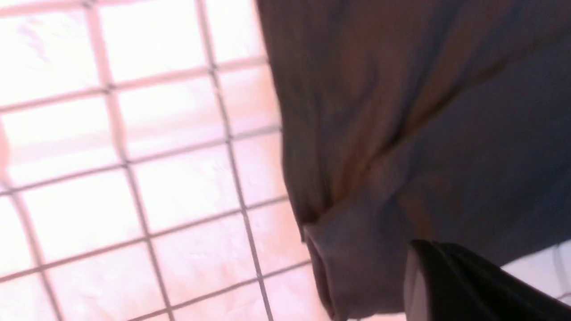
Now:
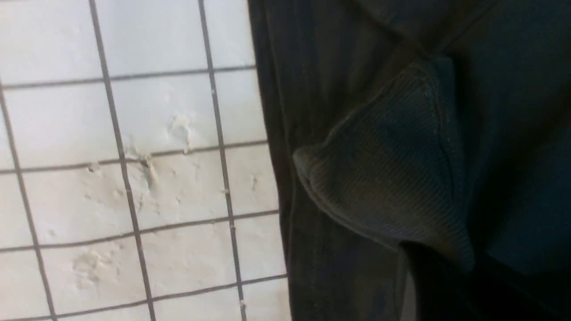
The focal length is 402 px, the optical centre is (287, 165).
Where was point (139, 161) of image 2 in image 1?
out of view
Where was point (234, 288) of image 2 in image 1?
[207, 70]
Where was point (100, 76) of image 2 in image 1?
out of view
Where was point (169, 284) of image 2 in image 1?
[131, 66]
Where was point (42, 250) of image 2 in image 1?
out of view
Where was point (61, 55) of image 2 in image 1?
out of view
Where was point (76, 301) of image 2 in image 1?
[23, 91]
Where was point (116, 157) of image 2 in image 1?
out of view
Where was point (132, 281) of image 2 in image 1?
[87, 63]
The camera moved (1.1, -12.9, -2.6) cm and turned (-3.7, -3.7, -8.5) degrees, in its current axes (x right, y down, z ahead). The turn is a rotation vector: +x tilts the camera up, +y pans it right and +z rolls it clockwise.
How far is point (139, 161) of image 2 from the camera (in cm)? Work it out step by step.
Same point in image 1: out of view, so can't triangulate
Depth ~ 19.6 cm
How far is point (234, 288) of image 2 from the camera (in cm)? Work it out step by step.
Same point in image 1: (207, 70)
Lens distortion: small
With the camera's turn undone = (207, 70) rotated by (3.7, 3.7, 8.5) degrees = (249, 34)
Shift in y = 34 - 288 = -254 px
Pixels from centre = 34 - 165 = -131 px
Depth = (focal length * move down - pixels from centre * move ahead) / shift = (402 * (-12.9) - (-131) * (-2.6)) / (-254) = (-5185.8 - 340.6) / (-254) = -5526.4 / (-254) = 21.8 cm
